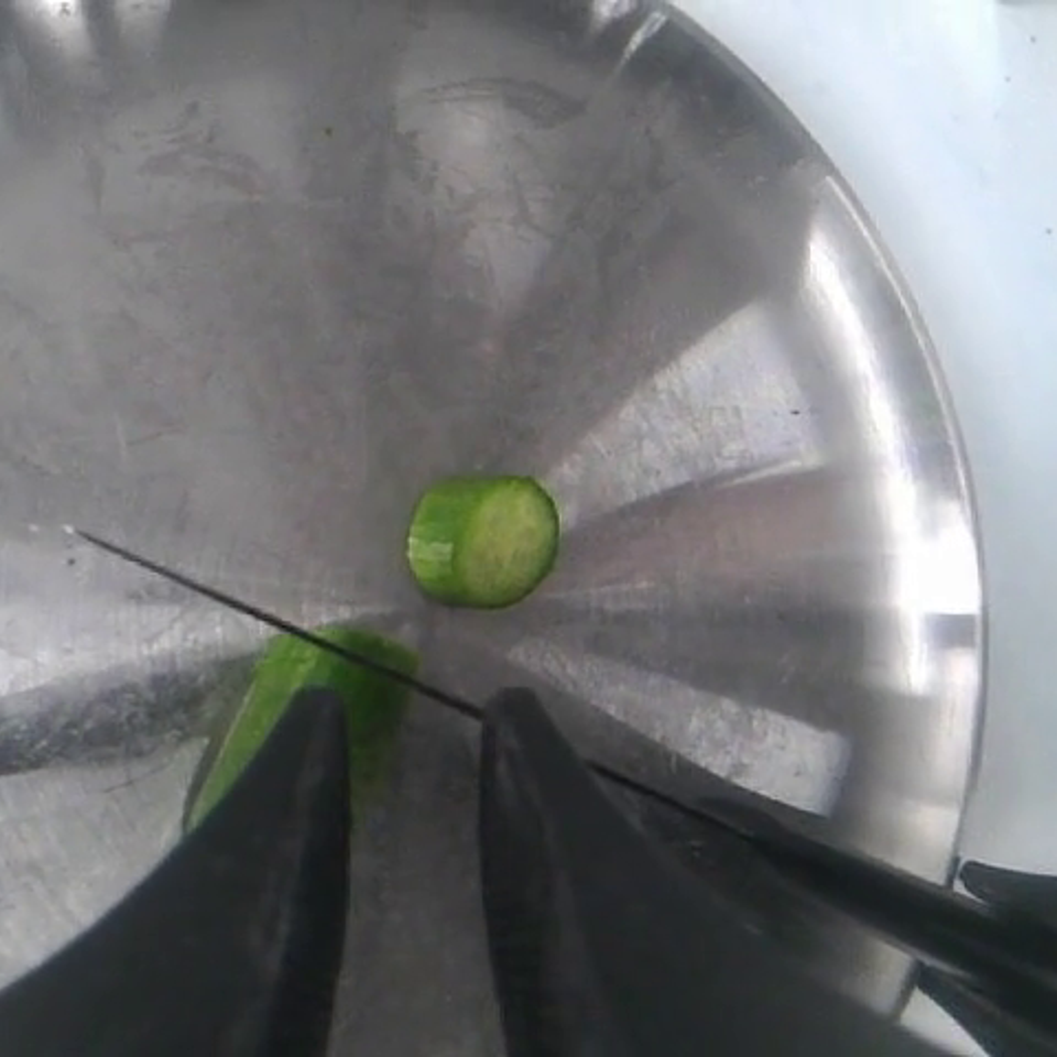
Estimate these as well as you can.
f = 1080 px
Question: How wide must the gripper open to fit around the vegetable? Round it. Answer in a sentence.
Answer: That'd be about 1 in.

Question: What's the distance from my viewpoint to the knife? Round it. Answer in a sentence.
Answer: Its depth is about 7 in.

